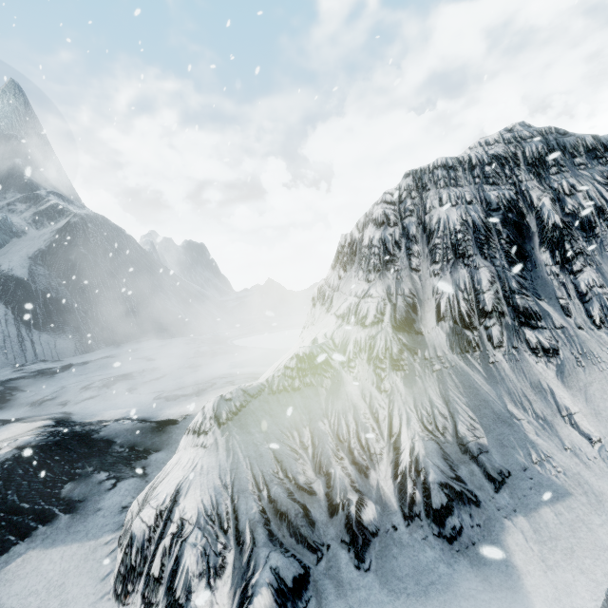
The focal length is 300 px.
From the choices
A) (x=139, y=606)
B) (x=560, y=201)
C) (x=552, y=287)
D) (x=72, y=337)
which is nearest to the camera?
(x=139, y=606)

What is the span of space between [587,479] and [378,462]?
6.26 ft

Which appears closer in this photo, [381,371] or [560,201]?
[381,371]

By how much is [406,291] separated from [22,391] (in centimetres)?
1247

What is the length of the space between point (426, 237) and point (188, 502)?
528 cm

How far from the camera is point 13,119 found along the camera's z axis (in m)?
37.4

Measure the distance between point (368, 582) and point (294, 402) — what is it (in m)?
1.96

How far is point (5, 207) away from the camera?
2594 cm

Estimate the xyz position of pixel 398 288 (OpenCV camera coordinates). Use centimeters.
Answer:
(159, -26, 510)

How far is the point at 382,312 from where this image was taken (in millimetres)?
4711

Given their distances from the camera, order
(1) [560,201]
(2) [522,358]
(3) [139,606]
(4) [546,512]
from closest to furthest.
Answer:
1. (3) [139,606]
2. (4) [546,512]
3. (2) [522,358]
4. (1) [560,201]

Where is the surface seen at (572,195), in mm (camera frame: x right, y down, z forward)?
(4611, -1869, 5223)

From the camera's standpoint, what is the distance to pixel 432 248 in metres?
5.32

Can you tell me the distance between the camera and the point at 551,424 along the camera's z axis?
11.1ft

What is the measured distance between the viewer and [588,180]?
17.4 feet

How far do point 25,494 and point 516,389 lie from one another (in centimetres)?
606

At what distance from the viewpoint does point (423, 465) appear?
2.93 metres

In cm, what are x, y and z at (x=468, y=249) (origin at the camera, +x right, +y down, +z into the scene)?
(272, -90, 501)

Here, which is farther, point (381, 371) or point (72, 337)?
point (72, 337)

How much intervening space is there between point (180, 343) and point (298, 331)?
22.7 feet

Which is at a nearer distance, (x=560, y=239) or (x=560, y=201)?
(x=560, y=239)

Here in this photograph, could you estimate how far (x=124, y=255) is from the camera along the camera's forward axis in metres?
23.6

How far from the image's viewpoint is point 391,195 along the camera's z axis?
638 centimetres
